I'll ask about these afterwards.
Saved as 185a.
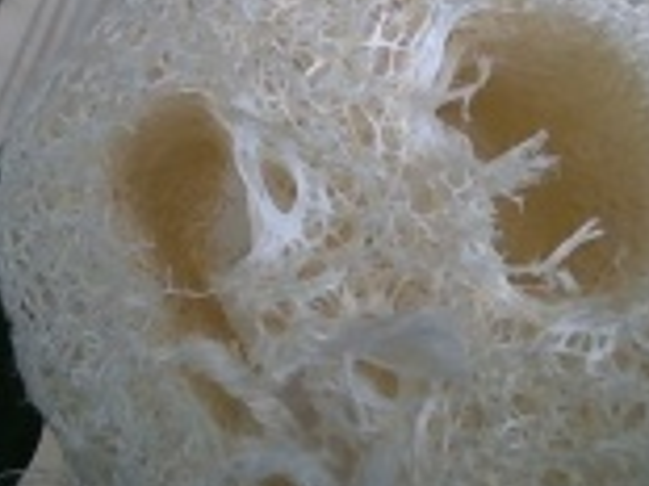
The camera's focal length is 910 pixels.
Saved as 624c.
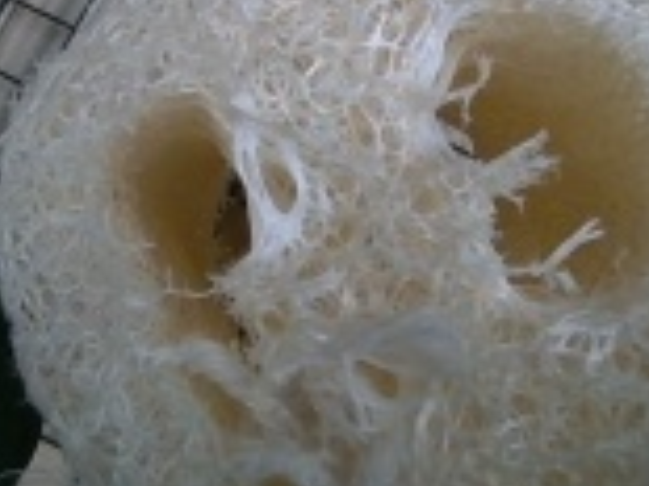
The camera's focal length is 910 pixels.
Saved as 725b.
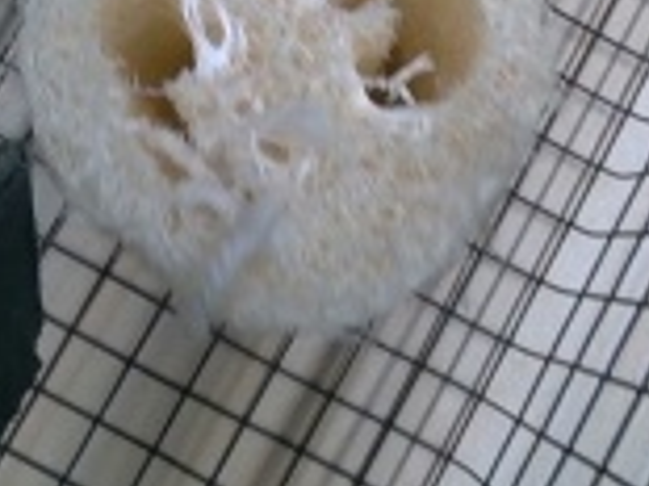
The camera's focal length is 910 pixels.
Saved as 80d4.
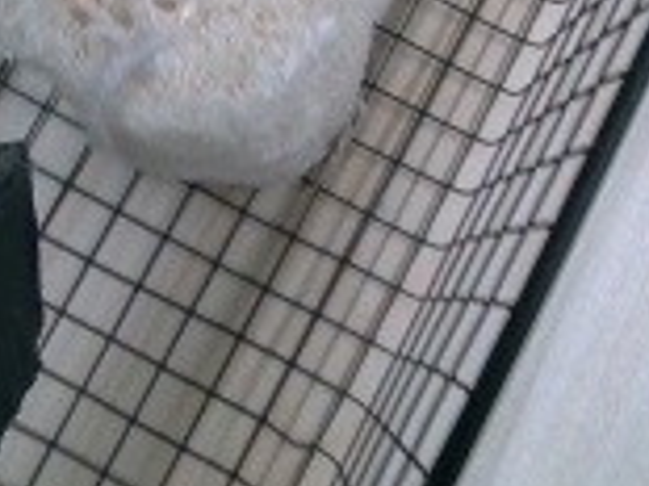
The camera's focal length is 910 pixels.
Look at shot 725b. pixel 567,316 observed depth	191 millimeters
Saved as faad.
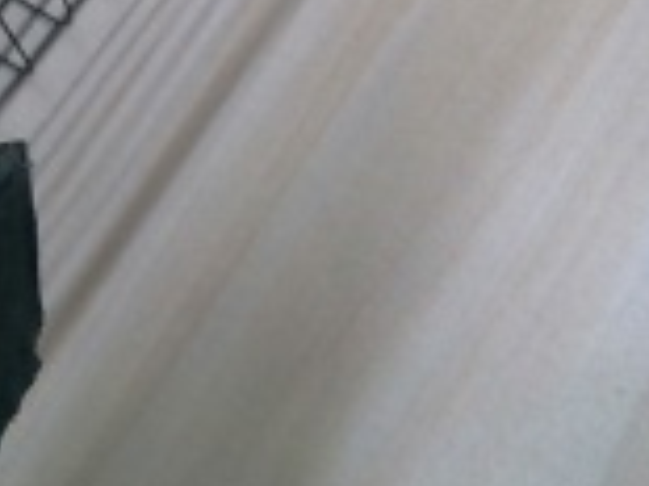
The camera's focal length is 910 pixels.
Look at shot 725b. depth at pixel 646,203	193 millimeters
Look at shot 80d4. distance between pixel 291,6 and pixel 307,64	9 millimeters
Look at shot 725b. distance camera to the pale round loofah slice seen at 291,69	101 millimeters
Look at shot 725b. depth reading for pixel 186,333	181 millimeters
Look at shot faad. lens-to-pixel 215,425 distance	177 millimeters
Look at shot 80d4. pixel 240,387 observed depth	207 millimeters
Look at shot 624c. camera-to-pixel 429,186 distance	64 millimeters
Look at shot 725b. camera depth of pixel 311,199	97 millimeters
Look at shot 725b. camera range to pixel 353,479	186 millimeters
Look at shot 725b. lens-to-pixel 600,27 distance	190 millimeters
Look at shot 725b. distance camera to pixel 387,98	105 millimeters
